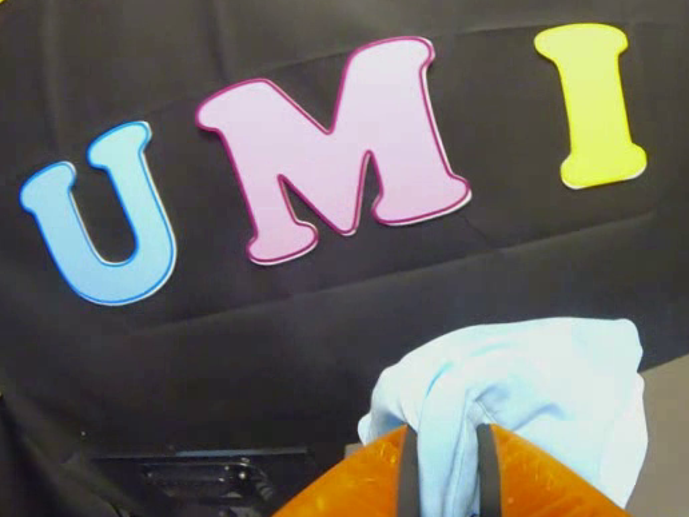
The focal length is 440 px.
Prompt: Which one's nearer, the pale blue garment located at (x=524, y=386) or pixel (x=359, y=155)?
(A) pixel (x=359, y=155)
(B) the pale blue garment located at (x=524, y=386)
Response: B

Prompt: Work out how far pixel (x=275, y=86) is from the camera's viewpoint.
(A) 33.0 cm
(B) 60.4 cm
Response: B

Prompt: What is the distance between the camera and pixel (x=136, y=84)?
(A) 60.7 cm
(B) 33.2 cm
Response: A

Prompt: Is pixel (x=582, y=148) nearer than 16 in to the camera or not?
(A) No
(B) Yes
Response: A

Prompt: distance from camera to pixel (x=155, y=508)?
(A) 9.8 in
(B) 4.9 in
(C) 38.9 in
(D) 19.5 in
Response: D

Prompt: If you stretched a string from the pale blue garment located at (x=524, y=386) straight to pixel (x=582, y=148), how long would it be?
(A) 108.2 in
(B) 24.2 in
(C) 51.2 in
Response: B

